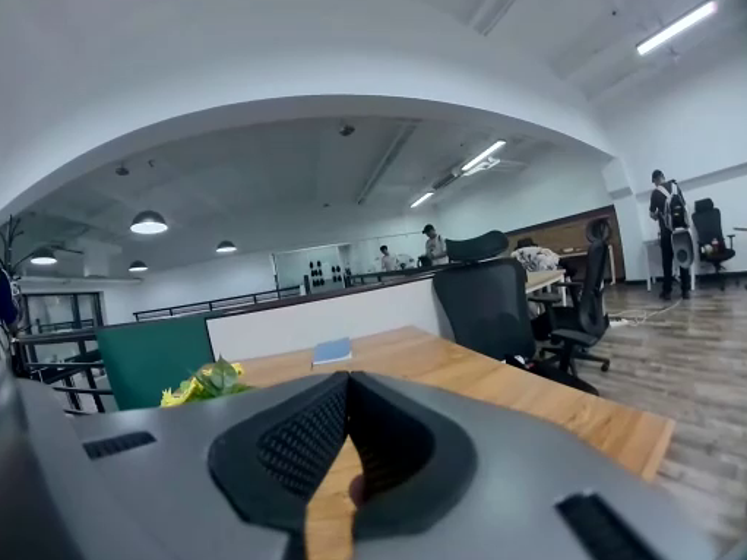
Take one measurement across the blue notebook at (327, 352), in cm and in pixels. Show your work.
Actual size ≈ 15.5 cm
Edges: (313, 355), (352, 348)
Size in pixels = √((352 - 313)² + (355 - 348)²) = 40 px
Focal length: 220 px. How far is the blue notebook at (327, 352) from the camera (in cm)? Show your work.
Depth = focal length · actual size / size in pixels = 220 · 15.5 / 40 = 85.2 cm
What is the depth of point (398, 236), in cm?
576.3
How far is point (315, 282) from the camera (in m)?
5.728
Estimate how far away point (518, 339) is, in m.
0.929
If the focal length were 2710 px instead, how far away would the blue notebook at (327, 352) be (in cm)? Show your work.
Depth = focal length · actual size / size in pixels = 2710 · 15.5 / 40 = 1050.1 cm
